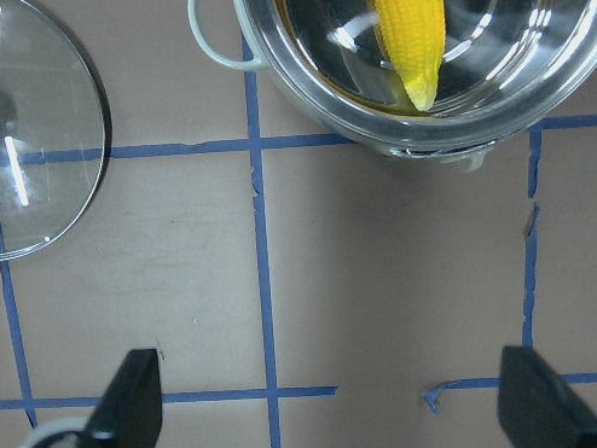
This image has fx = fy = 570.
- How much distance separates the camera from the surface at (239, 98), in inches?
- Approximately 19.1 in
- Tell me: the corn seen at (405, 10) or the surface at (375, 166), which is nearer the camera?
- The corn seen at (405, 10)
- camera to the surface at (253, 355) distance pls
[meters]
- Approximately 0.537 m
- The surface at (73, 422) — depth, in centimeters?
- Approximately 54.6 cm
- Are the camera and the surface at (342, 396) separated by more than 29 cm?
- Yes
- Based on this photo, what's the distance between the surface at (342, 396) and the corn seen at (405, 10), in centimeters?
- Approximately 35.2 cm
